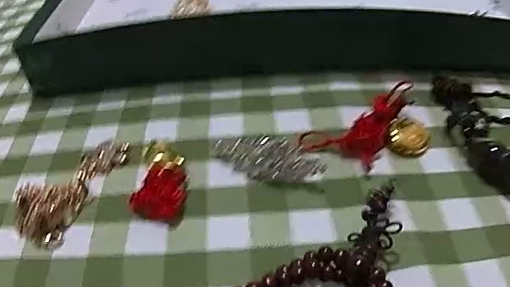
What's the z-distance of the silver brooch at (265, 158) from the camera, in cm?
Around 16.2 centimetres.

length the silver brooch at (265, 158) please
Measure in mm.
I'd guess 44 millimetres.

